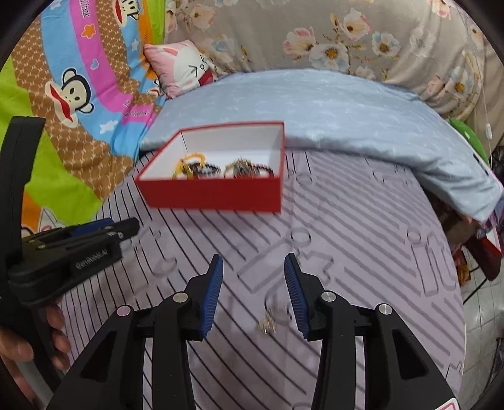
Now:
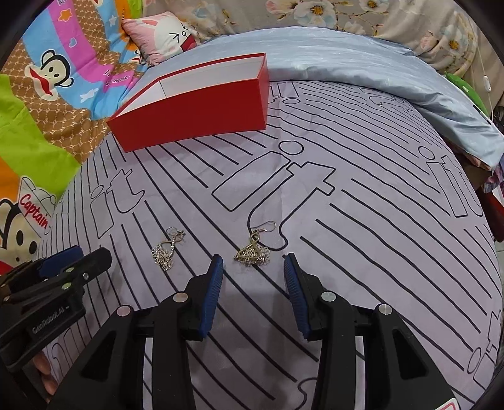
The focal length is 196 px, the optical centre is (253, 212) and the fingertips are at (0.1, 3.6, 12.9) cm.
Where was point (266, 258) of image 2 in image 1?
[276, 328]
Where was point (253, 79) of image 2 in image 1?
[274, 178]
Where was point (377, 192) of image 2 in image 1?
[363, 279]
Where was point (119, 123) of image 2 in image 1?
[146, 185]
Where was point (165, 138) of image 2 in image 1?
[190, 204]
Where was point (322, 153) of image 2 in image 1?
[325, 245]
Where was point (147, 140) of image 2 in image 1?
[173, 204]
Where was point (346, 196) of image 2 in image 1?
[337, 285]
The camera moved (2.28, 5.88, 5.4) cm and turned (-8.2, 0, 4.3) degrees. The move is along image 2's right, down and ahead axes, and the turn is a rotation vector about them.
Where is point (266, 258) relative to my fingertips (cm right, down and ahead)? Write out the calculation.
Same point in image 1: (276, 328)
Lens distortion: too large to triangulate
Depth by eye ≈ 13.2 cm
Right of the camera = (x - centre x) × depth / focal length = (266 - 253) × 13.2 / 196 = 0.9 cm
Down from the camera = (y - centre y) × depth / focal length = (258 - 212) × 13.2 / 196 = 3.1 cm
Offset = (right, down, depth) - fingertips = (0.9, 3.1, 13.2) - (0.1, 3.6, 12.9) = (0.8, -0.5, 0.3) cm
Is that point where the fingertips would close? yes
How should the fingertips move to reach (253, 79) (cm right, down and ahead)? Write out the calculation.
Same point in image 1: (274, 178)
Lens distortion: too large to triangulate
Depth by eye ≈ 16.5 cm
Right of the camera ≈ 0.0 cm
Down from the camera ≈ -13.3 cm
Offset = (right, down, depth) - fingertips = (0.0, -13.3, 16.5) - (0.1, 3.6, 12.9) = (-0.1, -16.9, 3.6) cm
Is that point where the fingertips would close? no
